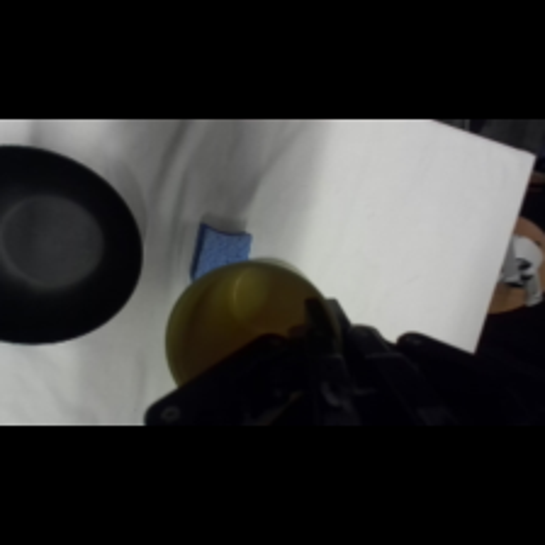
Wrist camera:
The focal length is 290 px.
**Question:** Depth estimate for the blue block near (222, 246), please.
A. 15.4 centimetres
B. 71.3 centimetres
C. 33.1 centimetres
**Answer:** C

**Question:** Which is nearest the camera out of the surface at (54, 259) and the surface at (305, 259)?
A. the surface at (305, 259)
B. the surface at (54, 259)
**Answer:** B

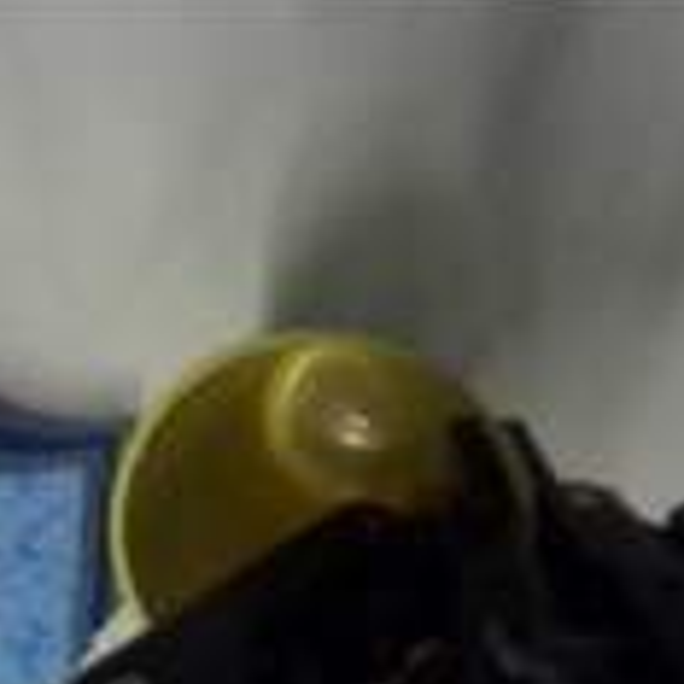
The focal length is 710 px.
**Question:** Depth estimate for the yellow cup near (271, 470), please.
A. 5.3 centimetres
B. 19.6 centimetres
C. 10.2 centimetres
D. 37.8 centimetres
**Answer:** B

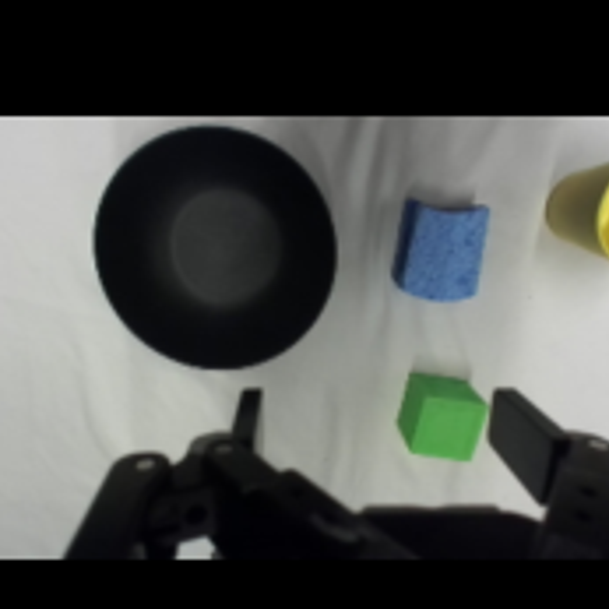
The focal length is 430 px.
**Question:** Depth estimate for the bowl near (216, 248), please.
A. 104.8 centimetres
B. 37.0 centimetres
C. 176.3 centimetres
D. 62.3 centimetres
**Answer:** B

